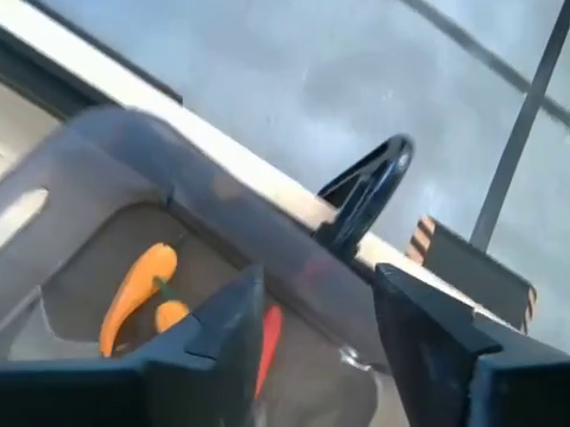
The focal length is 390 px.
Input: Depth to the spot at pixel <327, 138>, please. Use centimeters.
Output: 125.0 cm
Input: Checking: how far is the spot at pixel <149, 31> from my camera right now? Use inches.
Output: 46.2 in
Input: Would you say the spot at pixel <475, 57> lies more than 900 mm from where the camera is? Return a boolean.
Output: true
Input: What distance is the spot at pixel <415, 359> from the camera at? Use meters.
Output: 0.079 m
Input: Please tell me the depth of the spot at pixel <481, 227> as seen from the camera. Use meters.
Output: 1.338 m
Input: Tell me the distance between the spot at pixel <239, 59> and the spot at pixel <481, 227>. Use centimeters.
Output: 100.1 cm
